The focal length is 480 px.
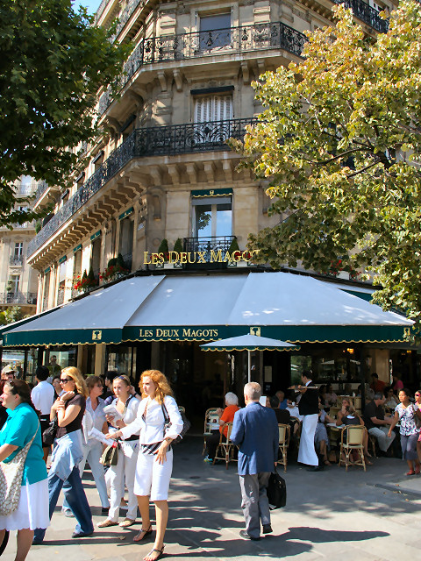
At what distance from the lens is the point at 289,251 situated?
1014cm

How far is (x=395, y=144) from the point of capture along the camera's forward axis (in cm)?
879

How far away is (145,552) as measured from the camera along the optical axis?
15.2ft

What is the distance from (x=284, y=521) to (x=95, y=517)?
2.25 m

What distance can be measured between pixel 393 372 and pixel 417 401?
31.2 ft

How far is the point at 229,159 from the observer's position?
13281 millimetres

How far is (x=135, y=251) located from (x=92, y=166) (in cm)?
781

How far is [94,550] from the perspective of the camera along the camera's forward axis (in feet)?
15.2

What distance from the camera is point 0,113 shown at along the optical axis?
30.6ft

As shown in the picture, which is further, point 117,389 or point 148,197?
point 148,197

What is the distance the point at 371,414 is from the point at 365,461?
1.11 m

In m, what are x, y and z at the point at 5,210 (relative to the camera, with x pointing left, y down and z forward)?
(4.74, -1.61, 11.09)

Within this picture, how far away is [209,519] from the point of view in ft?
18.7

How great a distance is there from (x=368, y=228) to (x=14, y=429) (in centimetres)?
705

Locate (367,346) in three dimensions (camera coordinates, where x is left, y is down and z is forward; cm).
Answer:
(-478, 202, 1465)

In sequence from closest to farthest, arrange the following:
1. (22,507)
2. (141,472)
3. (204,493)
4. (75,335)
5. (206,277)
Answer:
(22,507), (141,472), (204,493), (75,335), (206,277)

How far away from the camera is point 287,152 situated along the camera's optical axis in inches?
380

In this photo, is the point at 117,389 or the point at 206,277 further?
the point at 206,277

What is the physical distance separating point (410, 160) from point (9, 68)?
8.01 m

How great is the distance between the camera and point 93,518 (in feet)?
18.6

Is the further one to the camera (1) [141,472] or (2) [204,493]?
(2) [204,493]

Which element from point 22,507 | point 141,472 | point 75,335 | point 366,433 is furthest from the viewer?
point 75,335

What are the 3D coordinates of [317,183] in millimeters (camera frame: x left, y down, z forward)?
(-2111, -1920, 9500)
